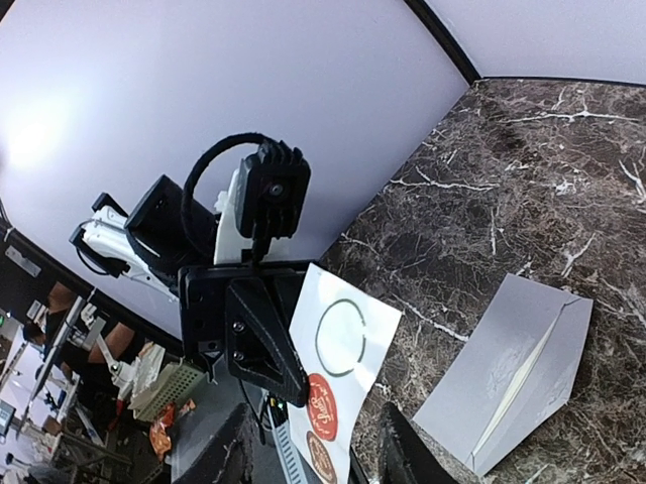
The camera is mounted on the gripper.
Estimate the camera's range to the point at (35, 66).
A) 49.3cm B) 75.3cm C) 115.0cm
A
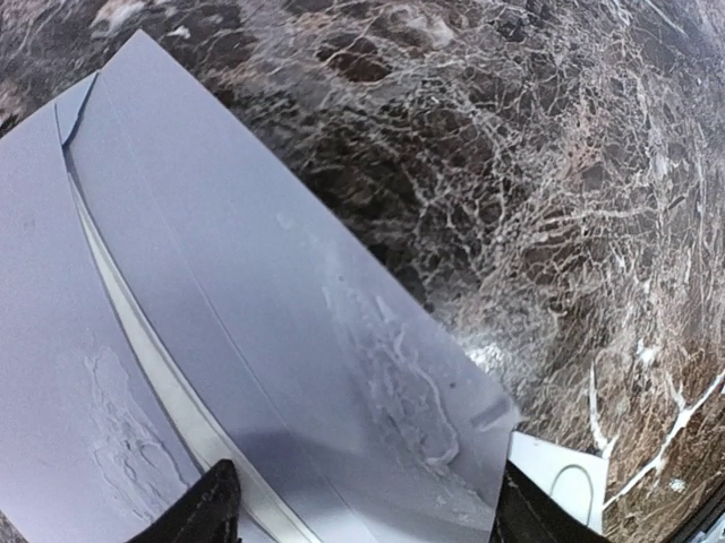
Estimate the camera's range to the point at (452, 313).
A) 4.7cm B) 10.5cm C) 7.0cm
B
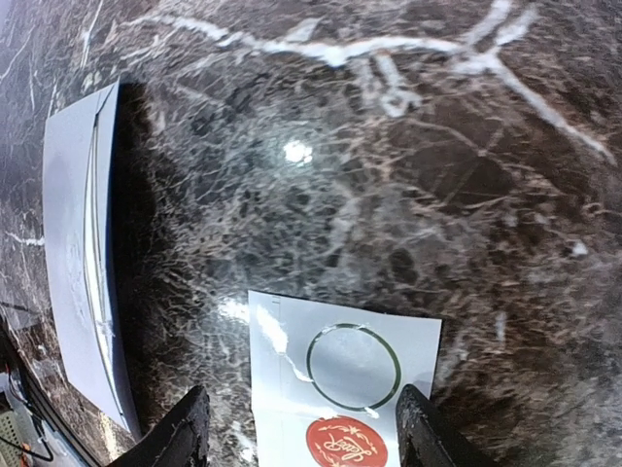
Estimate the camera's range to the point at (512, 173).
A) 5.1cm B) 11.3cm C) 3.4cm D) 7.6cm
D
